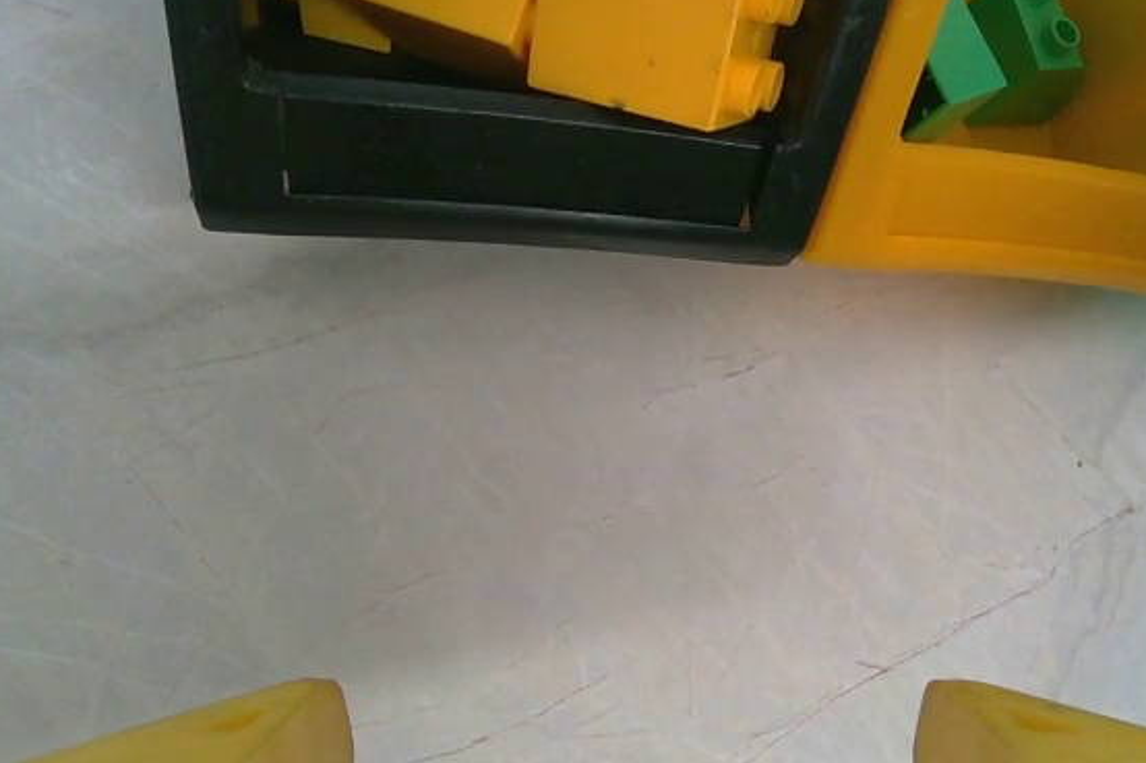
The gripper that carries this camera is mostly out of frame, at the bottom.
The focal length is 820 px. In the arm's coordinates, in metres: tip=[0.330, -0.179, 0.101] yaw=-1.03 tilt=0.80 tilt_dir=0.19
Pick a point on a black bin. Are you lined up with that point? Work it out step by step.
Black bin: pixel (516, 170)
Spot straight below the gripper: (499, 697)
Gap right in the picture ≈ -0.009 m, after correcting for the viewing angle (in raw pixels, the point is right of the landing spot)
Gap up in the picture ≈ 0.095 m
Picture right, in the arm's axes = (cos(yaw), sin(yaw)) = (cos(-1.03), sin(-1.03)) = (0.515, -0.857)
Picture up, in the arm's axes = (-sin(yaw), cos(yaw)) = (0.857, 0.515)
Move = gap right × picture right + gap up × picture up = -0.009 × (0.515, -0.857) + 0.095 × (0.857, 0.515) = (0.077, 0.057) m
Target = tip + move = (0.330, -0.179) + (0.077, 0.057) = (0.407, -0.122) m
Distance to move = √(0.077² + 0.057²) = 0.096 m
Lined up (within 0.02 m)? 0.096 ≥ 0.02, so no
